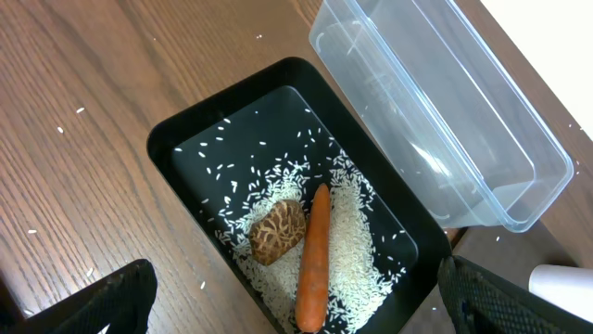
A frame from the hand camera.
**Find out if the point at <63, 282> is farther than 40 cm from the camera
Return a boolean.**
False

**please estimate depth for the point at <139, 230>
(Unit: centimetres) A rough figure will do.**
26

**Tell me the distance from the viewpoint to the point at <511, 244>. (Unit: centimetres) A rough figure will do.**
39

